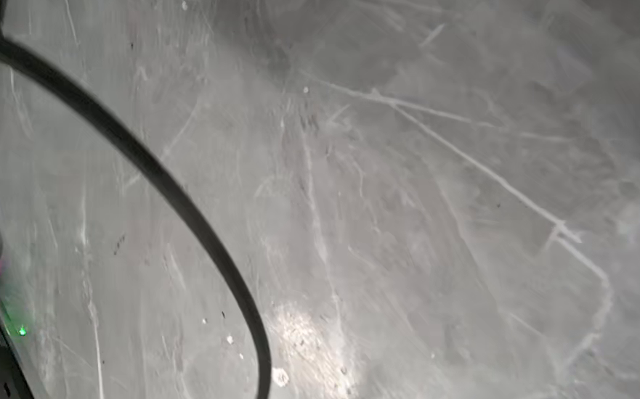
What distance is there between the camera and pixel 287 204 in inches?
10.15

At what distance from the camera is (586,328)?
0.195 metres

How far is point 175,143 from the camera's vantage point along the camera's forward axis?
0.302m

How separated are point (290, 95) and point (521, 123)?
4.11 inches

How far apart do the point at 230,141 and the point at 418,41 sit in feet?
0.342

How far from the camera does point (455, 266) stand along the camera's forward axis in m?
0.217

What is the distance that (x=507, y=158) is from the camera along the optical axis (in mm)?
213

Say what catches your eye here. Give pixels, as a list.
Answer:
- cord (265, 368)

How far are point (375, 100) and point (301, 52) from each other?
48mm

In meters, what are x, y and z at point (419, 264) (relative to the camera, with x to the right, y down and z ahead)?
(0.039, 0.027, 0.224)

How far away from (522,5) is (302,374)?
0.170m

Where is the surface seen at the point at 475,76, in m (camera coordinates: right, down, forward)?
(0.057, -0.043, 0.222)

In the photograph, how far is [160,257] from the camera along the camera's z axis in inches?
11.84

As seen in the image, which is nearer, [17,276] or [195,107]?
[195,107]

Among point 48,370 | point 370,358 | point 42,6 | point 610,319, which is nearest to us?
point 610,319

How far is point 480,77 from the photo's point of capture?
0.221 m

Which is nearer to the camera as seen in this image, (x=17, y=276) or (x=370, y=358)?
(x=370, y=358)

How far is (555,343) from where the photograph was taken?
19.9 cm
